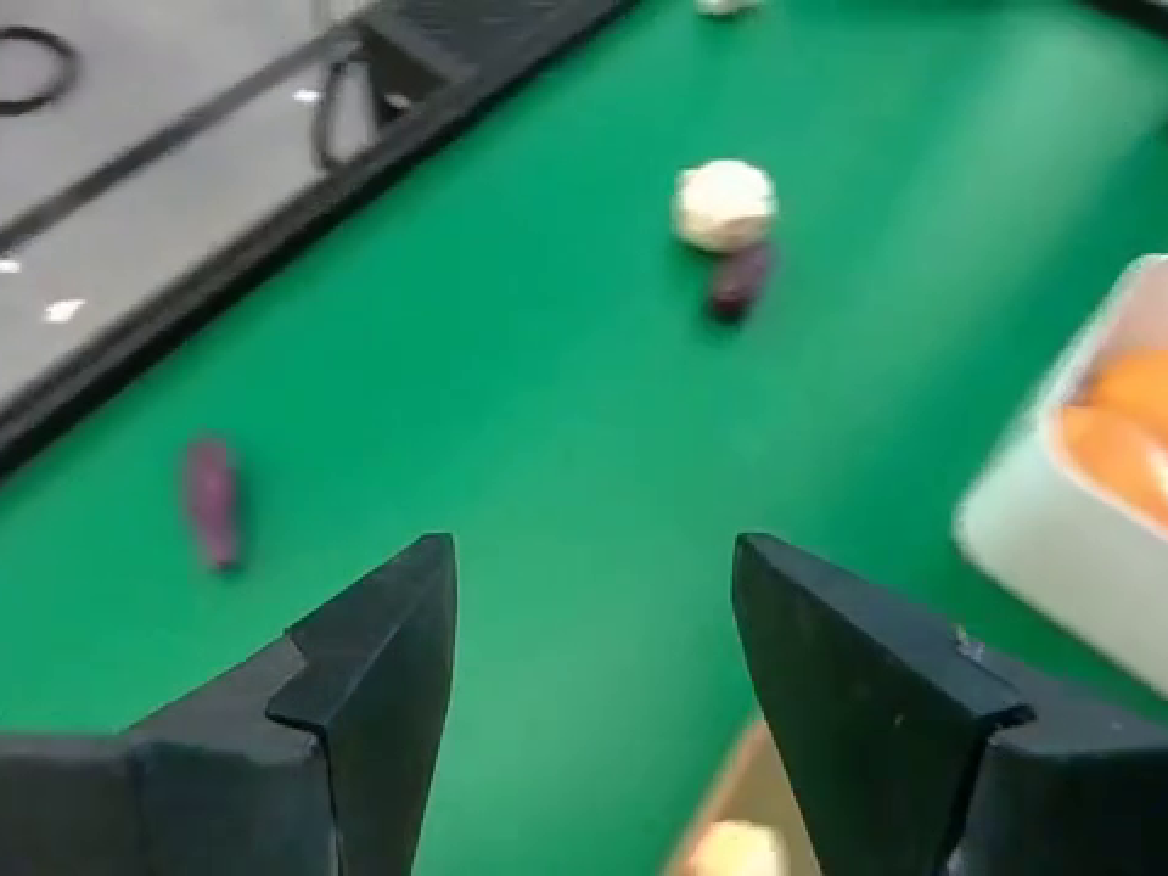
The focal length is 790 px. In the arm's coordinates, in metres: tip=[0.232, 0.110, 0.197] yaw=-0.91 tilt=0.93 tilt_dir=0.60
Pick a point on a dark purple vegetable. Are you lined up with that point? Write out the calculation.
Dark purple vegetable: at (743, 271)
Spot straight below the gripper: (515, 809)
Gap right in the image ≈ 0.110 m
Gap up in the image ≈ 0.239 m
Image right, in the arm's axes = (cos(yaw), sin(yaw)) = (cos(-0.91), sin(-0.91)) = (0.614, -0.790)
Image up, in the arm's axes = (-sin(yaw), cos(yaw)) = (0.790, 0.614)
Move = gap right · image right + gap up · image up = 0.110 · (0.614, -0.790) + 0.239 · (0.790, 0.614) = (0.256, 0.060) m
Target = tip + move = (0.232, 0.110) + (0.256, 0.060) = (0.488, 0.170) m
Length of the move = √(0.256² + 0.060²) = 0.263 m
Lined up (within 0.02 m)? 0.263 ≥ 0.02, so no
